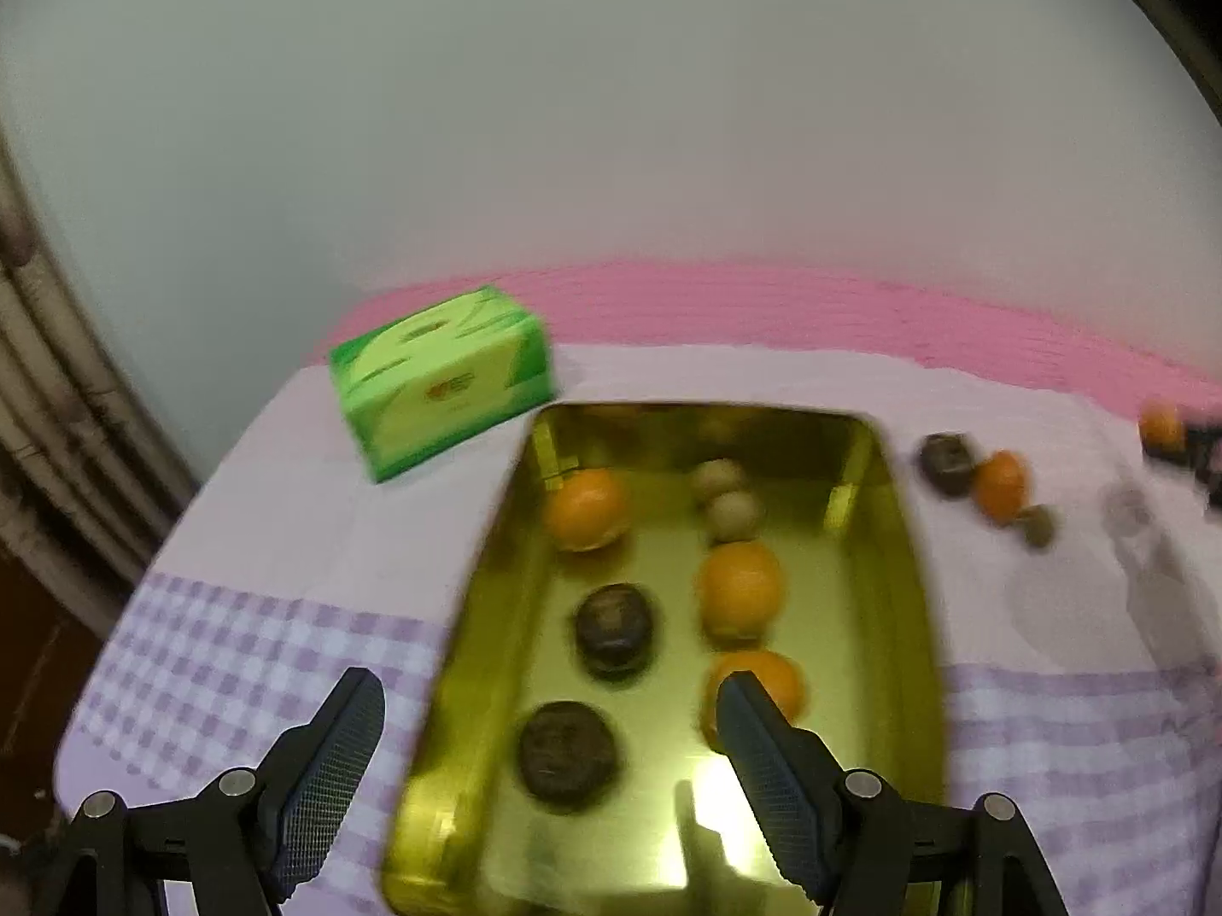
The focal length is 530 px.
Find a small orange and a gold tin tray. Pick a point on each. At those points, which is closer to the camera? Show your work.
Small orange: at (590, 509), depth ≈ 23.5 cm
Gold tin tray: at (662, 883), depth ≈ 15.5 cm
Compare the depths: 15.5 < 23.5
Closer to the camera: gold tin tray
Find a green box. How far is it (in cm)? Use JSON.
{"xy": [434, 378], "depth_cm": 29.0}
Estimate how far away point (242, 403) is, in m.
0.753
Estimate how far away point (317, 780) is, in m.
0.076
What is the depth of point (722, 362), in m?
0.339
